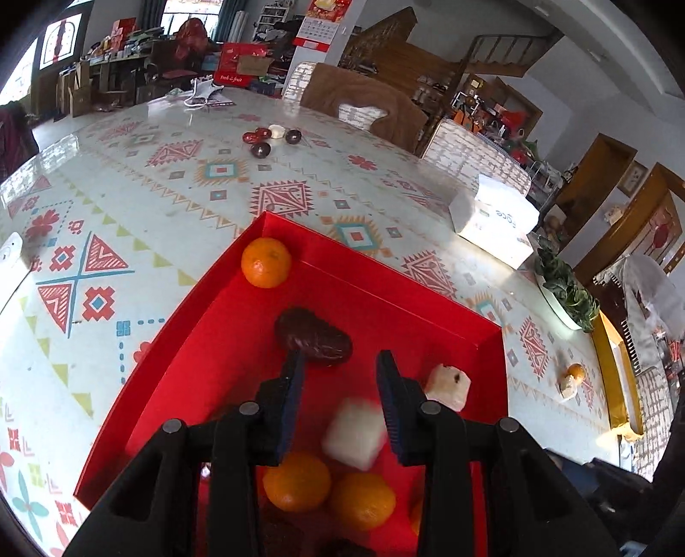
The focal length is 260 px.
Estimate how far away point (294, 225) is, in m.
0.199
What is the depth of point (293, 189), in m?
0.294
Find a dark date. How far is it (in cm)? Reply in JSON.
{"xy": [313, 336], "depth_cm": 15.2}
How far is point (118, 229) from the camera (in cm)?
17.4
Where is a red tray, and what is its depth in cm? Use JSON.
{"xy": [368, 287], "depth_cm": 22.0}
